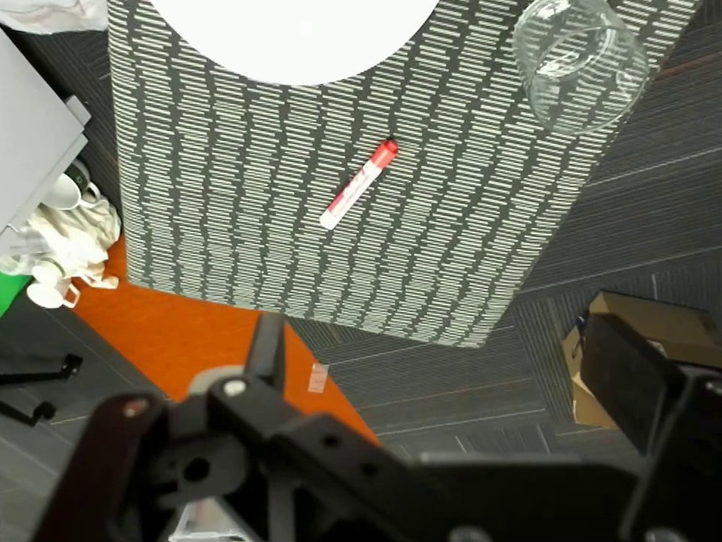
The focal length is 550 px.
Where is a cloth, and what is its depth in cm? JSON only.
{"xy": [242, 149], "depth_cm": 55.4}
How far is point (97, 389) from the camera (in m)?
1.990
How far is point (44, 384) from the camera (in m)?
1.872
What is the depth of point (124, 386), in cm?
195.6
